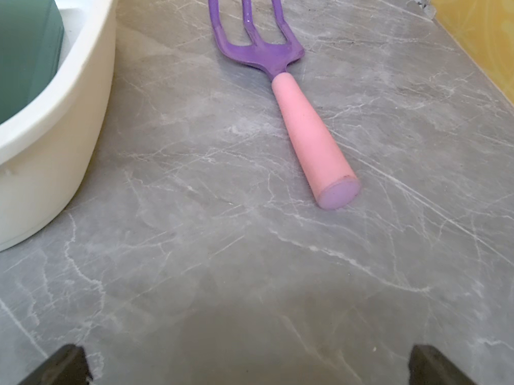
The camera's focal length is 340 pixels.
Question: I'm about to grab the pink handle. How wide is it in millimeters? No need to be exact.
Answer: 23 mm.

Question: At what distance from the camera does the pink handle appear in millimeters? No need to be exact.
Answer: 191 mm.

